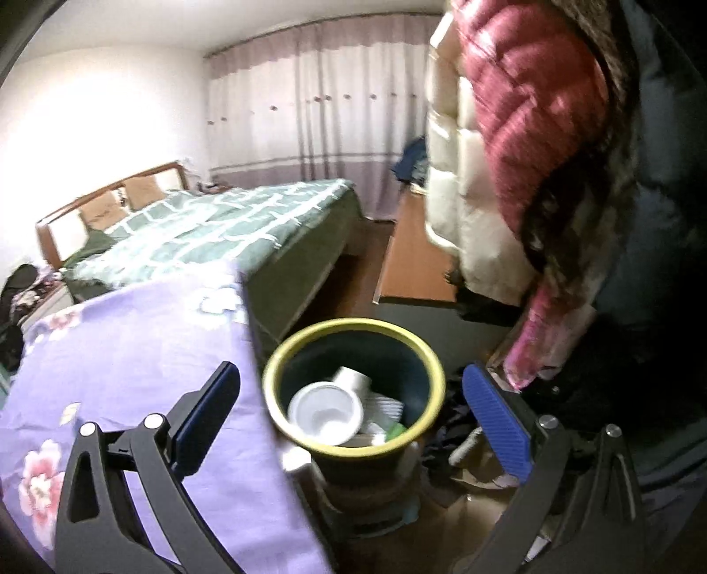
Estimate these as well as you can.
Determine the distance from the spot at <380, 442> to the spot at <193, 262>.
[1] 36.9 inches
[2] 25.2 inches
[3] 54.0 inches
1

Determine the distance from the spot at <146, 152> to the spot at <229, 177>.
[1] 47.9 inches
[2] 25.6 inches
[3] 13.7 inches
1

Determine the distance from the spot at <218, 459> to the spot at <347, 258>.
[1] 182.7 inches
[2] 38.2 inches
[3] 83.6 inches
3

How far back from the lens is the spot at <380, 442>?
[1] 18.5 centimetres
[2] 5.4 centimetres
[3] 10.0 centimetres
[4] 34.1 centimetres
4

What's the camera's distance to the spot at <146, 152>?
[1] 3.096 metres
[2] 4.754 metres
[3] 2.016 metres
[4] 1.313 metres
3

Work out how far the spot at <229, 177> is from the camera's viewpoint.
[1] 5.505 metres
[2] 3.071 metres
2

